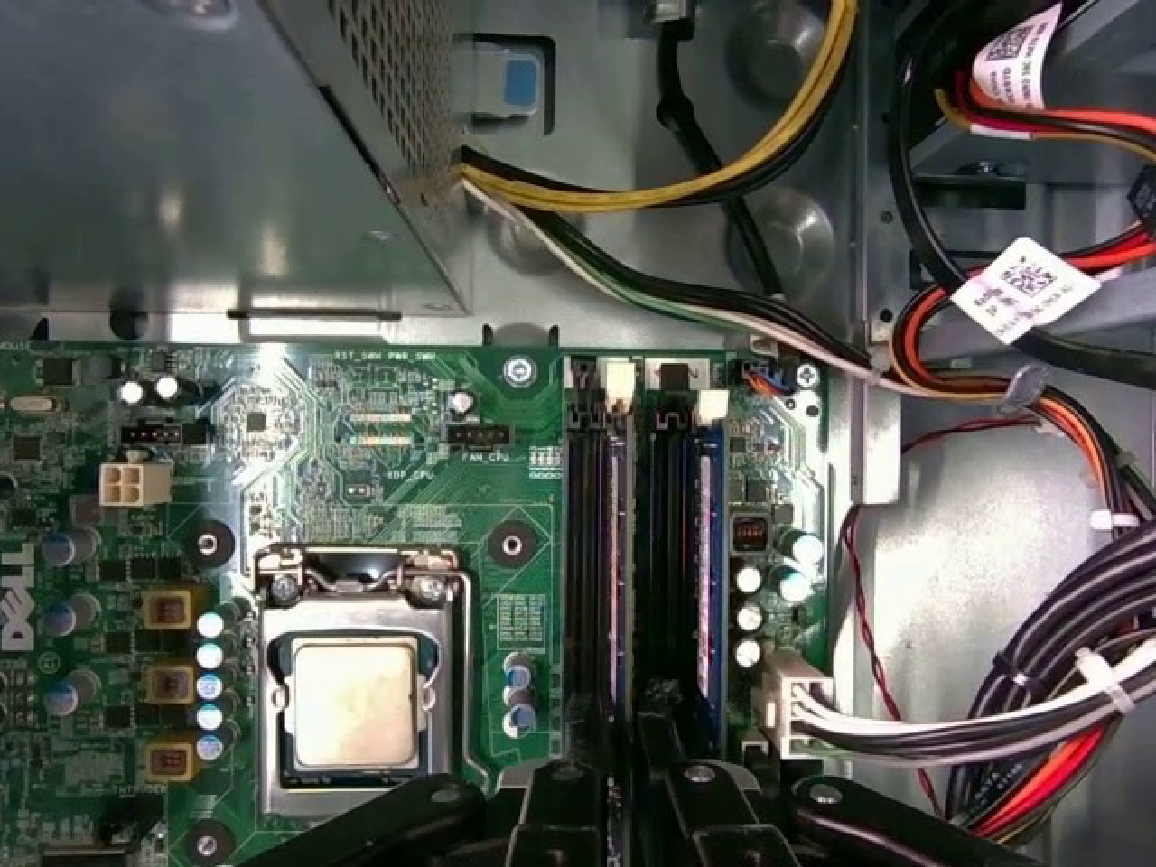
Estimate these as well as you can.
To slide the square silver processor socket to the horizontal centre of the photo, which way should it move, left or right?
A) left
B) right
B)
To slide the square silver processor socket toward the centre of the photo, which side of it should you push on, right or left?
A) left
B) right
A)
Does a rightward nudge carry the green motherboard at (246,531) toward the centre or away from the centre of the image?
A) toward the centre
B) away from the centre
A)
